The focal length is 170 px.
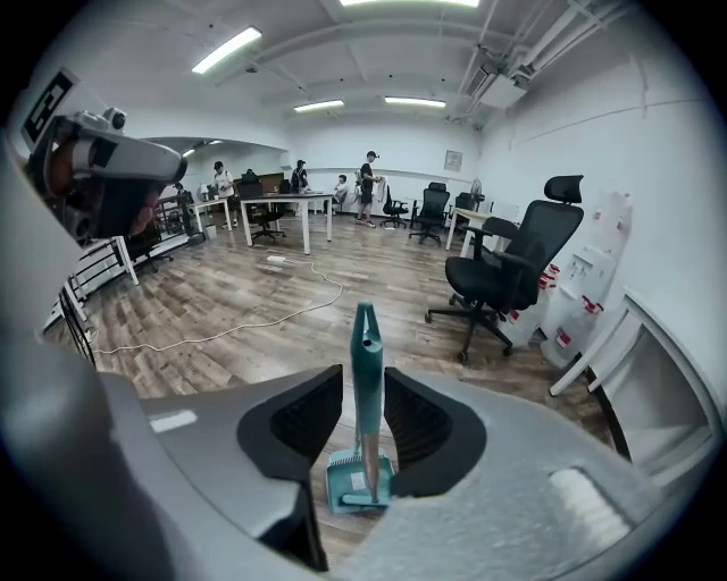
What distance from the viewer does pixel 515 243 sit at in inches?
36.70

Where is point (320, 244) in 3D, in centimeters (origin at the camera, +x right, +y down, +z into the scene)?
(-66.2, -64.4, 258.8)

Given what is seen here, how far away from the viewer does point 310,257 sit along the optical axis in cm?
213.6

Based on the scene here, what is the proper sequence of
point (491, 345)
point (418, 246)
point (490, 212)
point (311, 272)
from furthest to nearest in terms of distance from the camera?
point (418, 246) > point (490, 212) > point (311, 272) > point (491, 345)

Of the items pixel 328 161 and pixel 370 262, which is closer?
pixel 370 262

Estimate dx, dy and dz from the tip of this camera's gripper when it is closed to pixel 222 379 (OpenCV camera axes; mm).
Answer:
(-750, 451, 589)

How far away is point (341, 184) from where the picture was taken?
443.4cm

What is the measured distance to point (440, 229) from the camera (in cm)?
418.1

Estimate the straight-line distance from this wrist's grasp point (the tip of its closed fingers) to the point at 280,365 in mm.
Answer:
942

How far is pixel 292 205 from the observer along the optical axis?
5065mm

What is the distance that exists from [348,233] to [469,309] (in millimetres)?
2669

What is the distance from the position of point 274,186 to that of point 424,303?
614.9 centimetres

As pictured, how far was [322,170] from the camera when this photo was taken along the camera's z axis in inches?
182.83

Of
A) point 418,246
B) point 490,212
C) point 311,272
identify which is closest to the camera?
point 311,272

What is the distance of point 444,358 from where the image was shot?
0.945m

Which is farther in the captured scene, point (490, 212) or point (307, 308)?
point (490, 212)

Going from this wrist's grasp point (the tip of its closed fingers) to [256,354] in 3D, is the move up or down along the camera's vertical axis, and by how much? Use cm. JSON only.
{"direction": "down", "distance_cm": 35.2}

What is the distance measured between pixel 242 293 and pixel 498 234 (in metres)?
2.502

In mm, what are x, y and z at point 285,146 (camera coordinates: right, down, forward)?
(-2405, -4309, 4179)

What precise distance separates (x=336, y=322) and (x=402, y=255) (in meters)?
1.574

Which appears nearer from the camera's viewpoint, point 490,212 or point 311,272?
point 311,272

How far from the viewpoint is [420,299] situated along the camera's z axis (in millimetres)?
1479

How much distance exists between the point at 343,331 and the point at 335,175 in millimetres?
5138

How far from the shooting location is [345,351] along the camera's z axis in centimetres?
96.9

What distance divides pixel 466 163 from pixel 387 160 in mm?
2129

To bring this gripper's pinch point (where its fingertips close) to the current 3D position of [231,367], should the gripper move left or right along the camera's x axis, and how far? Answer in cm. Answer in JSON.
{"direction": "left", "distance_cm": 73.9}

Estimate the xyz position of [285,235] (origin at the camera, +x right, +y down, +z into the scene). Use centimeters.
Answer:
(-145.4, -94.4, 298.2)
